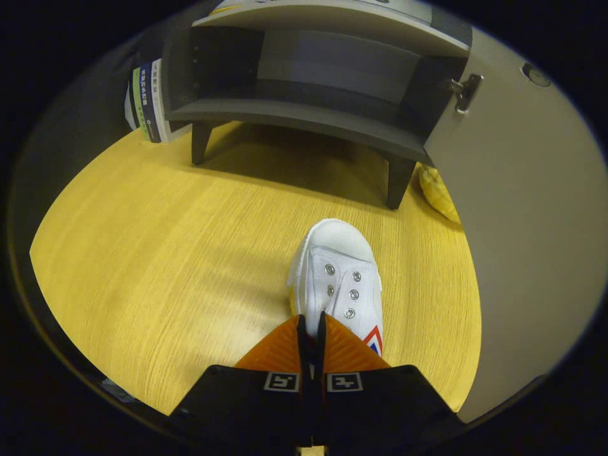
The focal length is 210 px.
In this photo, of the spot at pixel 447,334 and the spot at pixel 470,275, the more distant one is the spot at pixel 470,275.
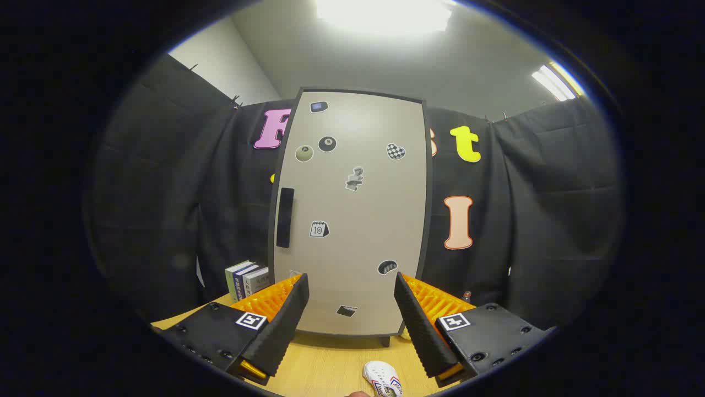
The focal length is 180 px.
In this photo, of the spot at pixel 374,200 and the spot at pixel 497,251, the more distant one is the spot at pixel 497,251.
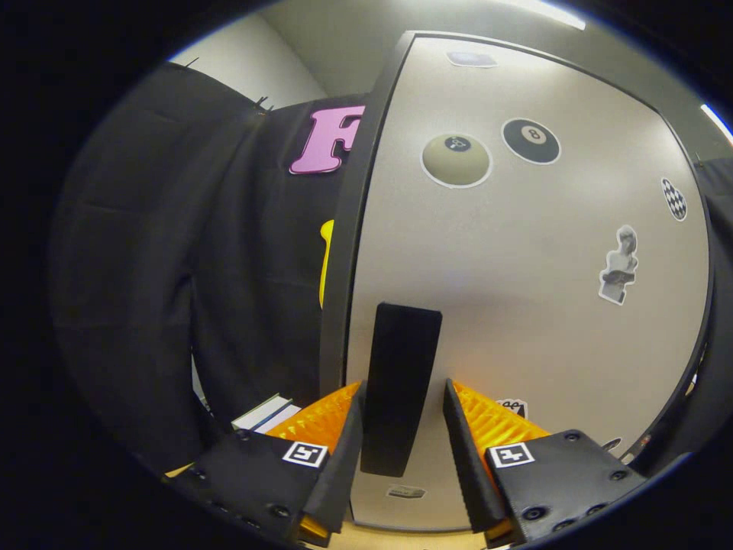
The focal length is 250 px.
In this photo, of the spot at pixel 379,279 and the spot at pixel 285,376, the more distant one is the spot at pixel 285,376.
